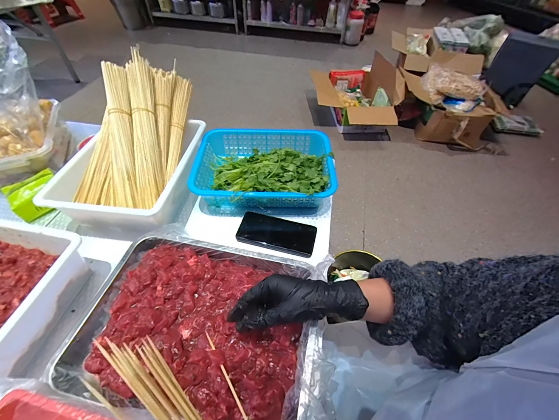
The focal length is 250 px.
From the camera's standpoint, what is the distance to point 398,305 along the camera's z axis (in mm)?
320

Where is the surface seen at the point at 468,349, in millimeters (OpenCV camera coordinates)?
(219, 161, 292)

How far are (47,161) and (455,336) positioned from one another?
0.857m

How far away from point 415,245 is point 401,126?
3.562 ft

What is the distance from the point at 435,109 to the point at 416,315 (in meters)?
1.767

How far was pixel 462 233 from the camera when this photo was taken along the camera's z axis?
4.173 ft

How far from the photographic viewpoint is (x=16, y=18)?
1820mm

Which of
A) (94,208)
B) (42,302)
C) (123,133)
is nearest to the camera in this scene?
(42,302)

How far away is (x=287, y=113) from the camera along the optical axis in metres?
1.966

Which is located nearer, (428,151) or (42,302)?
(42,302)

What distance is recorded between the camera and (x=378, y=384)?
41.3 cm

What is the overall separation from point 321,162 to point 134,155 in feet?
1.350

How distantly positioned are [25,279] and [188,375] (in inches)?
13.50

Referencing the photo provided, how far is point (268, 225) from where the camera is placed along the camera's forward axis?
550 millimetres

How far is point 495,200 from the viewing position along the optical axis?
57.36 inches

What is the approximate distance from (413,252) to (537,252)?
648 mm

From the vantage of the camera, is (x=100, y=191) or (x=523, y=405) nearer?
(x=523, y=405)

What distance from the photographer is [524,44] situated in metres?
1.815

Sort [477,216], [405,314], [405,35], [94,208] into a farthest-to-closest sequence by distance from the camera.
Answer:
1. [405,35]
2. [477,216]
3. [94,208]
4. [405,314]

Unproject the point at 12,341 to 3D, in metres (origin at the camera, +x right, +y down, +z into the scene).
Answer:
(-0.370, 0.183, 0.350)

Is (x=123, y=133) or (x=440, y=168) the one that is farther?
(x=440, y=168)

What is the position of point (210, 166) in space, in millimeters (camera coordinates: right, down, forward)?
(-172, -107, 625)

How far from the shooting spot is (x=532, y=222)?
1358mm
